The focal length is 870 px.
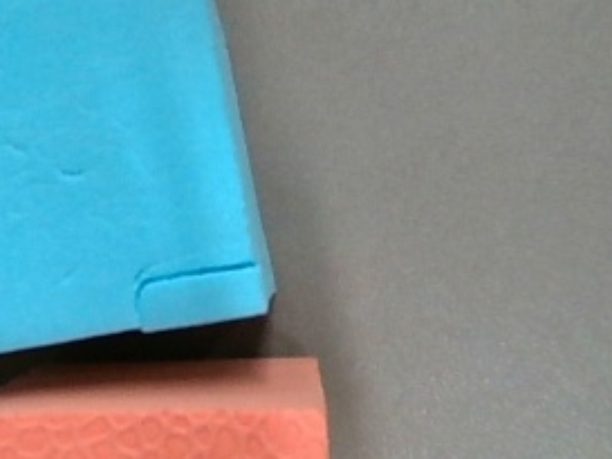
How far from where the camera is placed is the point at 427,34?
0.192 meters

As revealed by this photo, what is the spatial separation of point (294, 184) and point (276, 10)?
0.129 feet

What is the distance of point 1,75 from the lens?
5.15 inches

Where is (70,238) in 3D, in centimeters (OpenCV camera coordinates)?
(-3.6, 0.1, 13.0)

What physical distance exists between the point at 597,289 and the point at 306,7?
87 mm

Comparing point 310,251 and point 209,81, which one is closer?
point 209,81

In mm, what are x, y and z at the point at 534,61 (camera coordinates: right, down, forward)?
(49, -37, 193)

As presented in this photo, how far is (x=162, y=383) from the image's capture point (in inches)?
5.71

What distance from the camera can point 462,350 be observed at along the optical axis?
0.190 meters

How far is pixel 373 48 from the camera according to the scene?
19.2 centimetres

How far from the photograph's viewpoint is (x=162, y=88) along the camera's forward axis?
0.131 m

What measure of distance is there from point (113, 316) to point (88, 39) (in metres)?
0.043

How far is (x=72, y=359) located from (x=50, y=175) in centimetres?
6.7

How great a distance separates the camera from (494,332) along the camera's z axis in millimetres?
190

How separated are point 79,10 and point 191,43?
1.9 cm

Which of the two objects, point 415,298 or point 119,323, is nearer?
point 119,323

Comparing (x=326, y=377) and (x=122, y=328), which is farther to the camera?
(x=326, y=377)

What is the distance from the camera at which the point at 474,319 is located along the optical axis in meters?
0.190

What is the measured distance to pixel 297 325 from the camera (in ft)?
0.620

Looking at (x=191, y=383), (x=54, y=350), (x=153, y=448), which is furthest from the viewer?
(x=54, y=350)

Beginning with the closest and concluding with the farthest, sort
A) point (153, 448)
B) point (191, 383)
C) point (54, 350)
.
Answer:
1. point (153, 448)
2. point (191, 383)
3. point (54, 350)

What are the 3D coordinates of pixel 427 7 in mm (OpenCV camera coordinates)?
(26, -49, 193)
